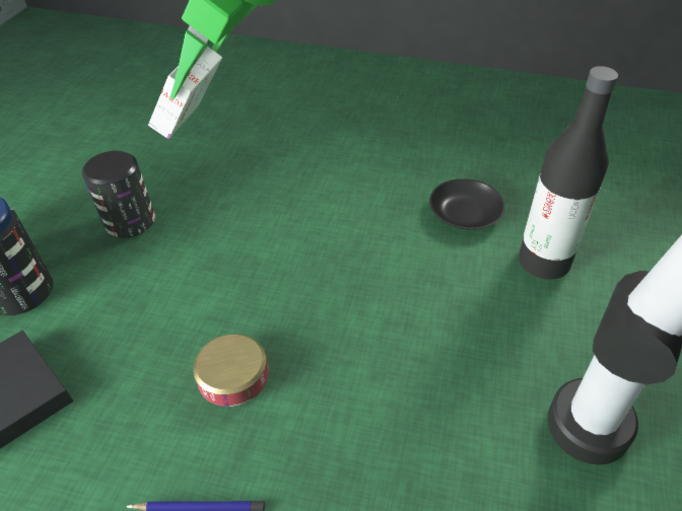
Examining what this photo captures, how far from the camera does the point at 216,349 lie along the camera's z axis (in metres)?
0.743

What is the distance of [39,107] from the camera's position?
1173 millimetres

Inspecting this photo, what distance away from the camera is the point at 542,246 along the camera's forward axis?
2.668 ft

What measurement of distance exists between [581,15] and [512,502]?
90.5 cm

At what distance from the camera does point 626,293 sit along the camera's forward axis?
21.64 inches

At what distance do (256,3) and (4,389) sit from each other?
0.515 metres

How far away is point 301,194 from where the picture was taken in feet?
3.244

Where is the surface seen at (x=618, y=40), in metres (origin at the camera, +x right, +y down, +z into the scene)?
(0.529, -0.411, 1.138)

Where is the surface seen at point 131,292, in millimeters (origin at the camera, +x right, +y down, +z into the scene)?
(-286, 51, 855)

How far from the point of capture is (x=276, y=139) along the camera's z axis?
1.092 m

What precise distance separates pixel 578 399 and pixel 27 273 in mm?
684

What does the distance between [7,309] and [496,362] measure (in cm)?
63.1

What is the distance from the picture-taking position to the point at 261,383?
72.9 cm

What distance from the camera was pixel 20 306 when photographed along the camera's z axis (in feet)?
2.685

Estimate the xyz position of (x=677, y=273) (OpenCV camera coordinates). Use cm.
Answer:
(26.7, 1.4, 47.2)

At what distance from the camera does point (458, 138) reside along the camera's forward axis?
3.558 feet
